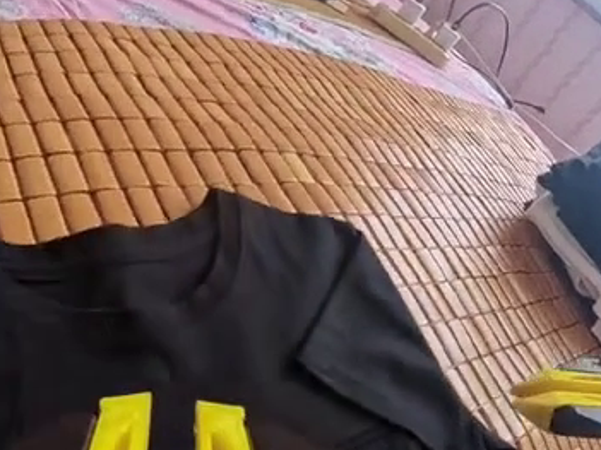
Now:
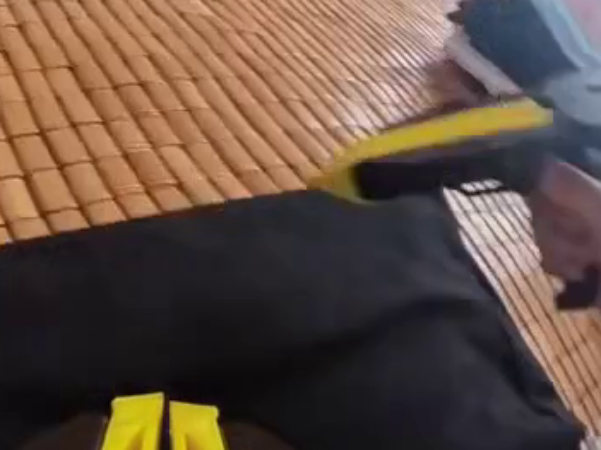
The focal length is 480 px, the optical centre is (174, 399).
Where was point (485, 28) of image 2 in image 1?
[574, 202]
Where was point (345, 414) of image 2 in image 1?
out of view
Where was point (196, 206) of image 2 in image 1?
out of view
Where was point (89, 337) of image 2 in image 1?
out of view
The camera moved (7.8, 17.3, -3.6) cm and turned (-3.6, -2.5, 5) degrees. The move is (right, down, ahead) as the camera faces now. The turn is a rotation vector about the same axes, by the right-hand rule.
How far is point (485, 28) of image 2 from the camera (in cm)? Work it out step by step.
In image 1: (574, 202)
Lens distortion: too large to triangulate
Depth by eye ≈ 43.8 cm
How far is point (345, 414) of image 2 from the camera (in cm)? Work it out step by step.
In image 1: out of view, so can't triangulate
Depth by eye ≈ 25.6 cm
